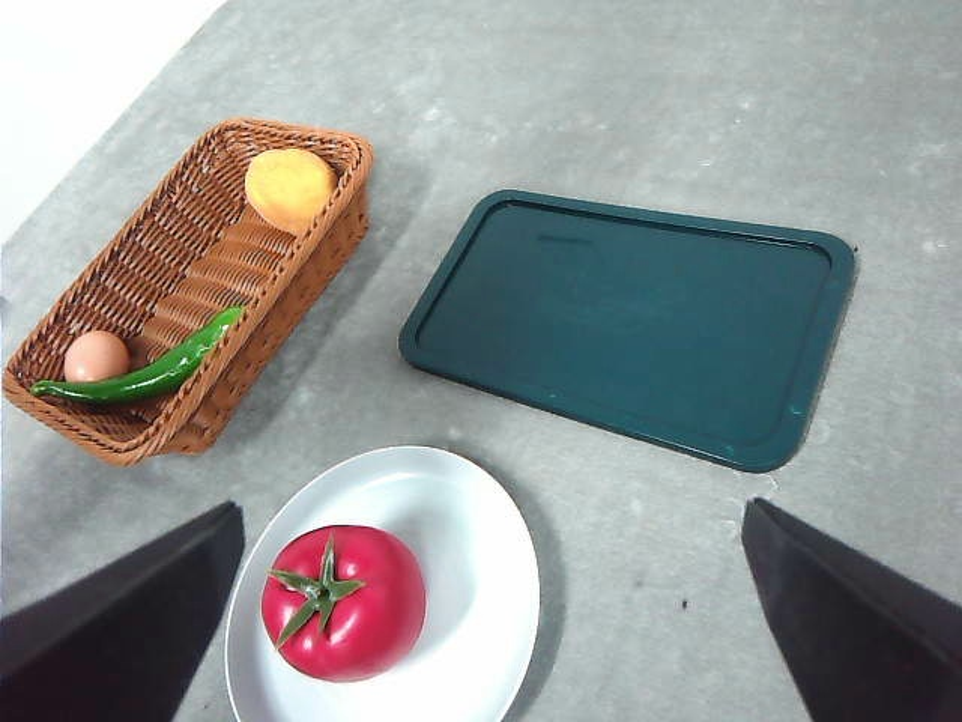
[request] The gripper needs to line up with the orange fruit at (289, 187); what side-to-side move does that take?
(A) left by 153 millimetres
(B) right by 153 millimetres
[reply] (A)
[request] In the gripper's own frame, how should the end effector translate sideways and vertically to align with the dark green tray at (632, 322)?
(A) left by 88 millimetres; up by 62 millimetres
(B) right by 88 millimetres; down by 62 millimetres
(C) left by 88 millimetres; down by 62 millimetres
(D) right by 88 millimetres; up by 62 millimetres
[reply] (B)
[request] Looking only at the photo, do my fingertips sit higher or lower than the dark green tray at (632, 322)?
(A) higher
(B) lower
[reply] (B)
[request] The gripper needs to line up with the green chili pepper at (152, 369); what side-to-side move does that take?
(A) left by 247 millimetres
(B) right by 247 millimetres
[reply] (A)
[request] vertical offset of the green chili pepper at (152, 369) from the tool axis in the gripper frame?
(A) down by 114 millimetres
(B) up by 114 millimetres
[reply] (A)
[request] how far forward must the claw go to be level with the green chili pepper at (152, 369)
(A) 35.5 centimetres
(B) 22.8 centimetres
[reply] (A)
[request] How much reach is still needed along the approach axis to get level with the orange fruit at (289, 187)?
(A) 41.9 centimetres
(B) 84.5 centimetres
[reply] (A)
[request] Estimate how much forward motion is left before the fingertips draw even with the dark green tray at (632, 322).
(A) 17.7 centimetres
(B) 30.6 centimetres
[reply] (B)
